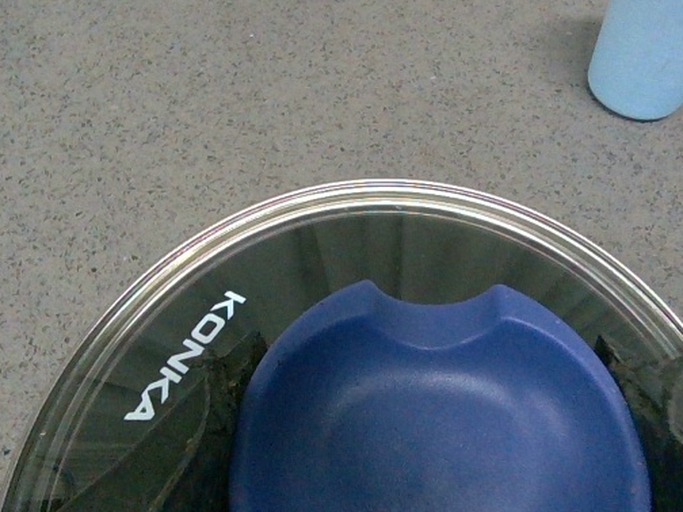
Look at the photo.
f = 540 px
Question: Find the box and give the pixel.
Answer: I can't find the box in this picture.

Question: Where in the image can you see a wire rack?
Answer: I can't find the wire rack in this picture.

Question: So how far away from us is pixel column 183, row 367 in this picture? Reply in plain English.
Answer: The estimated depth of pixel column 183, row 367 from the camera is 13.5 cm.

Question: Please report the distance between the lens and pixel column 86, row 290. Reply in plain English.
Answer: Pixel column 86, row 290 is at a depth of 24.8 cm.

Question: How far apart are pixel column 71, row 384 and the cup at column 680, row 16 in real space, point to point? Reply in plain English.
Answer: The actual distance between pixel column 71, row 384 and the cup at column 680, row 16 is close to 28.5 cm.

